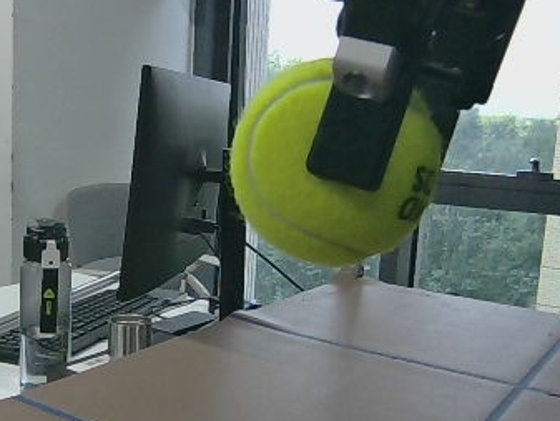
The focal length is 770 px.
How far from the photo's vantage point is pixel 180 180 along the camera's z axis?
1.189m

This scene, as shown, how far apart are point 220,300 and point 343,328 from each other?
263mm

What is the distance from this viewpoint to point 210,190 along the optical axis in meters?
1.356

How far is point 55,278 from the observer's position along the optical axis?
3.290 ft

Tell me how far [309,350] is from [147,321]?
216 millimetres

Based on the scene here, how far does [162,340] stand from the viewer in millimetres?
1090

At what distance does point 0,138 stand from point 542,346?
1.798 m

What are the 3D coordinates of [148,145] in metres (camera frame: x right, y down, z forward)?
(-0.176, -0.087, 1.030)

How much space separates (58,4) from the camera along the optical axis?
2432 mm

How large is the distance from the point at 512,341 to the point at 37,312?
646 mm

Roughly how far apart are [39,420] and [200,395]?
0.561 feet

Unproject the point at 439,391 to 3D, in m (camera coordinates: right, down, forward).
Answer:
(0.175, 0.200, 0.863)

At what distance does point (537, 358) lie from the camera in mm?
1014

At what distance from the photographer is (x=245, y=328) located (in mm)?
1053

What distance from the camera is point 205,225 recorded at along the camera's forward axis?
51.57 inches

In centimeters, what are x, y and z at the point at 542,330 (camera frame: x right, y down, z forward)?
(38.0, 17.5, 115.8)

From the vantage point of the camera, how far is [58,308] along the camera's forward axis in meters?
1.012

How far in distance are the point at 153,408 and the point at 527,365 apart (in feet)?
1.615
